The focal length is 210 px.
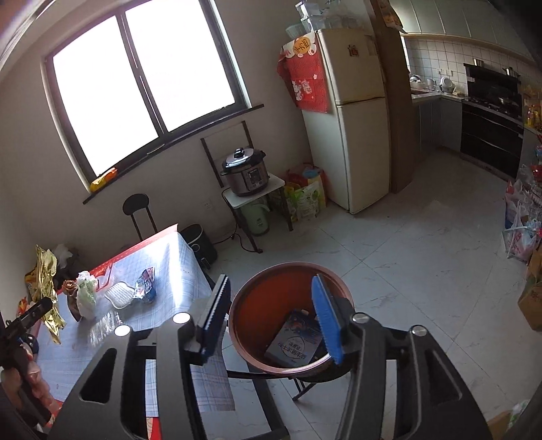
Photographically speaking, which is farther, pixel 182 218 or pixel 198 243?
pixel 182 218

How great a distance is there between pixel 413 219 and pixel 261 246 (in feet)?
4.020

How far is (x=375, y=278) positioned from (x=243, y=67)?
171.4 centimetres

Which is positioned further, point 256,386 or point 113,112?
point 113,112

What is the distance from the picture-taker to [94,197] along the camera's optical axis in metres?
1.141

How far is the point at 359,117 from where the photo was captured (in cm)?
112.2

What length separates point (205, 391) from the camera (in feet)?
0.839

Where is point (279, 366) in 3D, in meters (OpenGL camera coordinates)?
(0.025, -0.355, -0.437)

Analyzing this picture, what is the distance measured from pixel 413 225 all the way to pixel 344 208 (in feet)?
1.970

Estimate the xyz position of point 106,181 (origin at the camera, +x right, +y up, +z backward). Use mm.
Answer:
(-1176, 315, -1143)

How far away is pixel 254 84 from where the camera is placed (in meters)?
1.327

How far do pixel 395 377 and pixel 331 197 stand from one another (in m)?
1.443

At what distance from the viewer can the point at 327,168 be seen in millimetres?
1570

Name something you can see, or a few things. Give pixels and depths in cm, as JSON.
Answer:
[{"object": "red bin", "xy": [291, 364], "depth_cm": 43.0}]

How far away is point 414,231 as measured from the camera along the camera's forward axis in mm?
1258

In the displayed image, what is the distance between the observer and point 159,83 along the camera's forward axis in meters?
1.127

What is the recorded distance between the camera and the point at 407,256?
1.128 meters

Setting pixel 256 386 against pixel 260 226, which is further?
pixel 260 226
